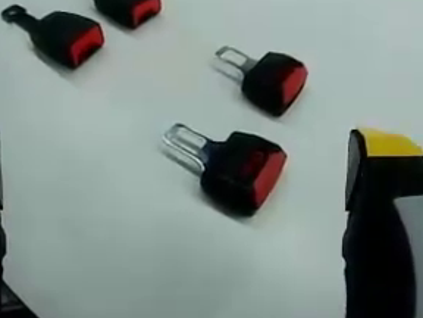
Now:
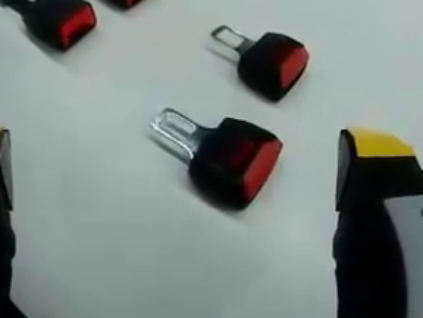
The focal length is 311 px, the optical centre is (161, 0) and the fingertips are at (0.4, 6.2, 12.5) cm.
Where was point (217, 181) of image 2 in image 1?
[228, 190]
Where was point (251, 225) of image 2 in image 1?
[259, 231]
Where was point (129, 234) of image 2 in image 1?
[144, 242]
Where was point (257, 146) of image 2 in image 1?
[265, 157]
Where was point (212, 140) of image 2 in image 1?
[221, 153]
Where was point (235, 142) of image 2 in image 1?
[244, 153]
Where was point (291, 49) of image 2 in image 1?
[292, 68]
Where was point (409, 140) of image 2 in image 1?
[417, 141]
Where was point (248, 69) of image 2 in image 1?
[252, 87]
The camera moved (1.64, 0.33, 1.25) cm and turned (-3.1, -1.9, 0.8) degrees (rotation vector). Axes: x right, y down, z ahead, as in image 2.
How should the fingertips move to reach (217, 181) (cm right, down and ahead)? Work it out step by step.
Same point in image 1: (228, 190)
Lens distortion: too large to triangulate
Depth ~ 16.0 cm
Right of the camera ~ 3.4 cm
Down from the camera ~ 10.7 cm
Offset = (right, down, depth) - fingertips = (3.4, 10.7, 16.0) - (0.4, 6.2, 12.5) = (3.0, 4.5, 3.5) cm
Would closing now pinch that exact spot? no
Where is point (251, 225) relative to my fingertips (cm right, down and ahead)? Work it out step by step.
Same point in image 1: (259, 231)
Lens distortion: too large to triangulate
Depth ~ 14.8 cm
Right of the camera ~ 5.6 cm
Down from the camera ~ 13.8 cm
Offset = (right, down, depth) - fingertips = (5.6, 13.8, 14.8) - (0.4, 6.2, 12.5) = (5.2, 7.6, 2.3) cm
Would closing now pinch that exact spot? no
